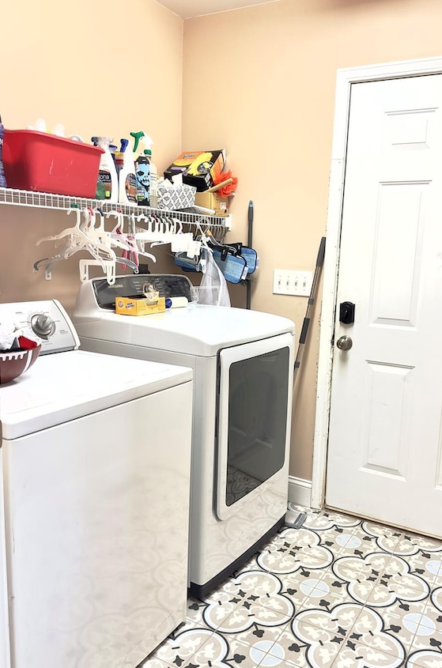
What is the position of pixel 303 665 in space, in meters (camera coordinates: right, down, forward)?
(0.26, 1.05, 1.74)

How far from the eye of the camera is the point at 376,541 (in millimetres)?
2485

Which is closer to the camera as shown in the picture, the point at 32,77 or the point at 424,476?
the point at 32,77

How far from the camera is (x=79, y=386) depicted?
151 cm

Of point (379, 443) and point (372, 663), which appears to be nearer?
point (372, 663)

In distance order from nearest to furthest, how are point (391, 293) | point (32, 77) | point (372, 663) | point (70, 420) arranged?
point (70, 420) < point (372, 663) < point (32, 77) < point (391, 293)

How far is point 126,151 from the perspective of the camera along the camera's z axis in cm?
225

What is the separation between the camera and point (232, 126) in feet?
9.16

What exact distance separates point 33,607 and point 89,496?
277mm

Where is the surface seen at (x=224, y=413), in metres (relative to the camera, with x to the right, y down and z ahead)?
(0.01, 0.29, 1.97)

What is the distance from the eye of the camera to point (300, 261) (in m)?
2.69

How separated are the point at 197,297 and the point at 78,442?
137 centimetres

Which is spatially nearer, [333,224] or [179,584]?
[179,584]

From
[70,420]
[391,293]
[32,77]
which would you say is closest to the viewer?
[70,420]

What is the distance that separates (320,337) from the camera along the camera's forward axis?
8.70ft

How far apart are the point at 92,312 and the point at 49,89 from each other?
0.89 m

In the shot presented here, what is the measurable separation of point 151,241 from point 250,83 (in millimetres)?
1020

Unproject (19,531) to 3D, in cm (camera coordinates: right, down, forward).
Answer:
(-45, 44, 124)

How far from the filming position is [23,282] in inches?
84.1

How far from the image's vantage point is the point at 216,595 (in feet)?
6.81

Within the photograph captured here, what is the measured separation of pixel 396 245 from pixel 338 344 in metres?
0.53

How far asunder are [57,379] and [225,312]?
38.7 inches

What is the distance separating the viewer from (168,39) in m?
2.76
